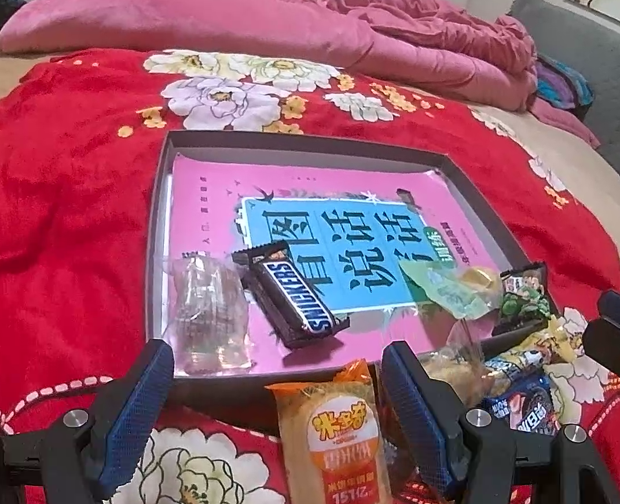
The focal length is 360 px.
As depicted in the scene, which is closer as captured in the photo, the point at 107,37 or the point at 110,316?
the point at 110,316

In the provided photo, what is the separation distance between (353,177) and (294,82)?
23.2cm

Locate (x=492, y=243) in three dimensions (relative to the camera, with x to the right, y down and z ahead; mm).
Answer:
(180, -9, 319)

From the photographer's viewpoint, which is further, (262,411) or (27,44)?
(27,44)

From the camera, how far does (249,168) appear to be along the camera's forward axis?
31.4 centimetres

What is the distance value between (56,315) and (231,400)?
11.6 centimetres

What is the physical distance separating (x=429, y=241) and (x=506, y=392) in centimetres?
15.3

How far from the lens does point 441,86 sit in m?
0.742

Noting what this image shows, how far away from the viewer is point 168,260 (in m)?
0.222

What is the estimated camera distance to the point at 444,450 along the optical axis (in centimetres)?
6.8

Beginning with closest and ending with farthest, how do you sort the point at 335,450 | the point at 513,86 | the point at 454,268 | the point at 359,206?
1. the point at 335,450
2. the point at 454,268
3. the point at 359,206
4. the point at 513,86

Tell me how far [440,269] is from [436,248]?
31 mm

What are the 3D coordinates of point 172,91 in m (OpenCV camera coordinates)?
(-0.167, -0.200, 0.387)

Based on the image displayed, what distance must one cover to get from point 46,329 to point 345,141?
0.302 metres

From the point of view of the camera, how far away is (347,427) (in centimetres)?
14.1

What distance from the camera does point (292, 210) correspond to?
29.1cm

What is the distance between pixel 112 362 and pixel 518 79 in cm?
124.9

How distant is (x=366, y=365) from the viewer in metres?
0.167

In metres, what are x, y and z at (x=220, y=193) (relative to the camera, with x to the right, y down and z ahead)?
(-0.073, -0.048, 0.283)

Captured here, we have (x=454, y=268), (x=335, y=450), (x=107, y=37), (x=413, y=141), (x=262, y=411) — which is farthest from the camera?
(x=107, y=37)

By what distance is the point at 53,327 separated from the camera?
0.522 ft

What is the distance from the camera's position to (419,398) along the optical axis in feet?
0.282

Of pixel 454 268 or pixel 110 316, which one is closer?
pixel 110 316
